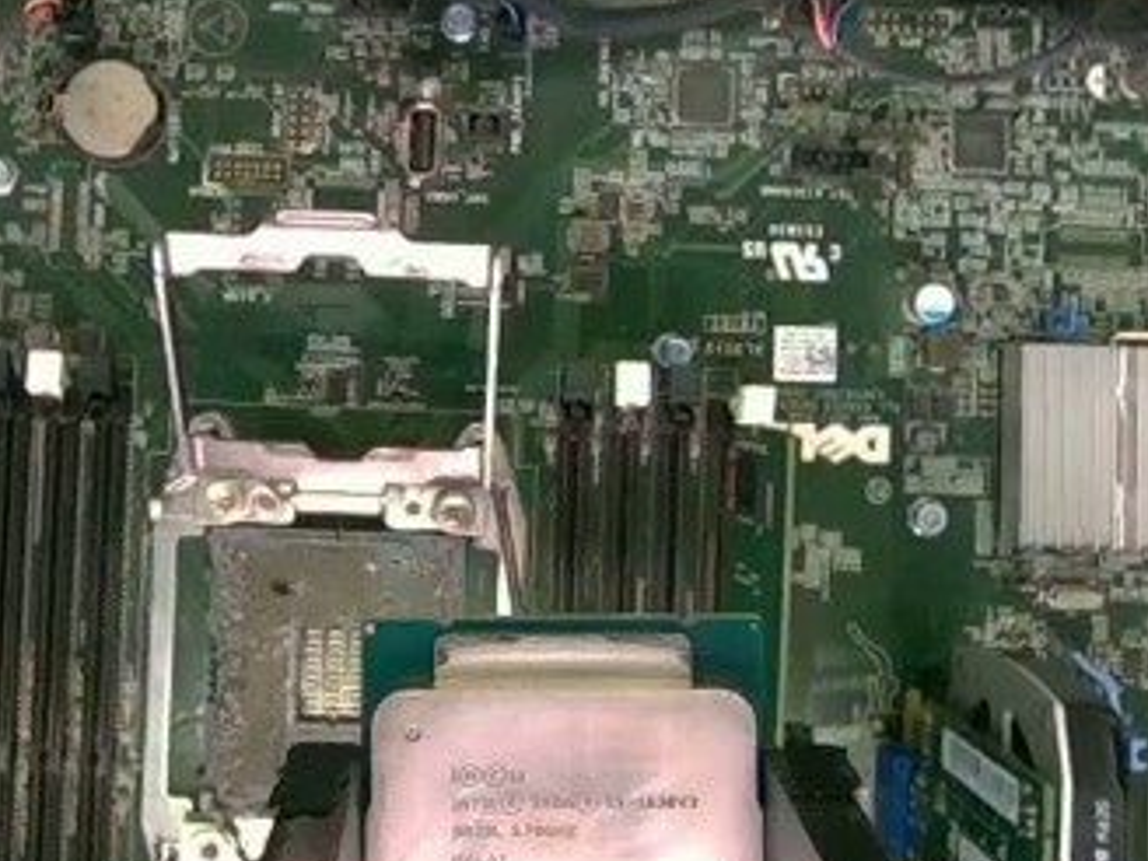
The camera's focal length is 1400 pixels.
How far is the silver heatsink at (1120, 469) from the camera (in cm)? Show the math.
Actual span ≈ 4.1 cm
Endpoints: (1118, 552), (1123, 349)
Span in the image = √((1123 - 1118)² + (552 - 349)²) = 203 px
Depth = focal length · actual span / span in the image = 1400 · 4.1 / 203 = 28.3 cm
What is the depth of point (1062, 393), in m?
0.277
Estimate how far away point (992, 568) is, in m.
0.285
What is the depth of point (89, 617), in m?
0.280
